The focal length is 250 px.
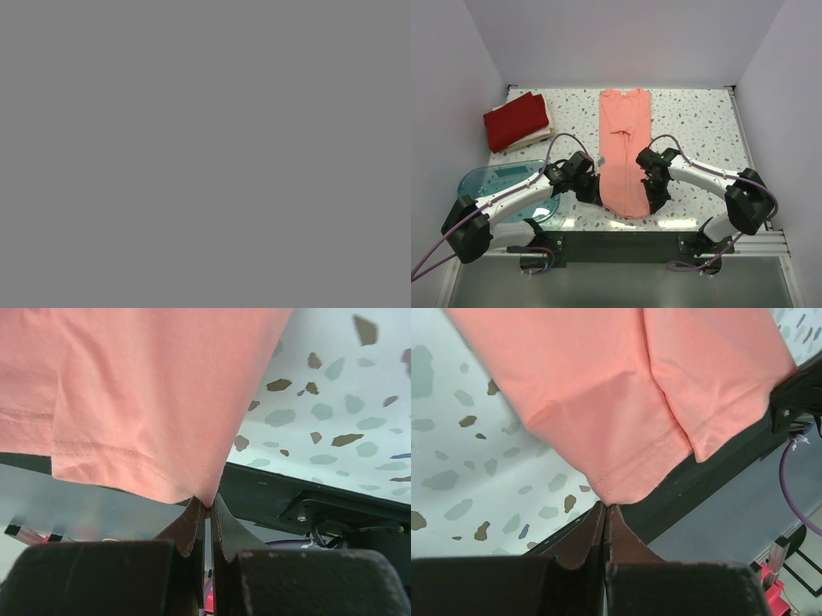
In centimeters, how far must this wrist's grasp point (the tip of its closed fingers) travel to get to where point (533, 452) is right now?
7.8

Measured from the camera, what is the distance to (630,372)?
0.193 metres

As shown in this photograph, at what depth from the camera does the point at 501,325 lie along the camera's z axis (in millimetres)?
140

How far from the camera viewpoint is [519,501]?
0.666 ft

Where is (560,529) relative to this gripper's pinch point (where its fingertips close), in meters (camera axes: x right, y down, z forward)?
(-0.050, 0.039, 0.094)

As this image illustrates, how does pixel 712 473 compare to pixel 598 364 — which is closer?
pixel 598 364

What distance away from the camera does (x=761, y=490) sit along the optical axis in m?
0.448

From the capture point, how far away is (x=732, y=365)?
0.214 metres

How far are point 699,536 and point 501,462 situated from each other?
0.324m

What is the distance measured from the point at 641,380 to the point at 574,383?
0.179 feet

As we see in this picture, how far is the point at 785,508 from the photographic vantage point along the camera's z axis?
1.888 feet

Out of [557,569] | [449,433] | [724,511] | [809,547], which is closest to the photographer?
[557,569]

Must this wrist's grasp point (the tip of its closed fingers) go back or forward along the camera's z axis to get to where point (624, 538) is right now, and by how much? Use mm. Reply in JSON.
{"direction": "back", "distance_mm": 60}

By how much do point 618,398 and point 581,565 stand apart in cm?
15.5

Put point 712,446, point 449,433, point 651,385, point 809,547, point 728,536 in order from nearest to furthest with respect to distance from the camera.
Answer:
point 449,433
point 651,385
point 712,446
point 728,536
point 809,547

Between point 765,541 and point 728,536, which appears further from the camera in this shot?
point 765,541

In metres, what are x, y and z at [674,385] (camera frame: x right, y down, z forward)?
(0.045, -0.065, 0.207)

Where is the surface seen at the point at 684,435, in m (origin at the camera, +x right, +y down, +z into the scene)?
(0.057, -0.025, 0.226)

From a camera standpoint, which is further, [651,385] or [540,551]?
[540,551]

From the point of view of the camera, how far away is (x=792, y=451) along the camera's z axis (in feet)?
1.431

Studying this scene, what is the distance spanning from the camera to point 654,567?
3.2 cm

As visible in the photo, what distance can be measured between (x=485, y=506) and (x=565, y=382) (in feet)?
0.365

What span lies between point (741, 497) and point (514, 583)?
44.2cm

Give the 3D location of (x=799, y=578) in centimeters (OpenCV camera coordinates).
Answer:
(116.7, 74.3, 161.7)

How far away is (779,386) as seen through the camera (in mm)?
204

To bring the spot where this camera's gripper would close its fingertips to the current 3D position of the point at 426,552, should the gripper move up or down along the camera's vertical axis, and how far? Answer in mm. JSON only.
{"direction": "down", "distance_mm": 40}

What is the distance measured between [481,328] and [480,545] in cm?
16.1
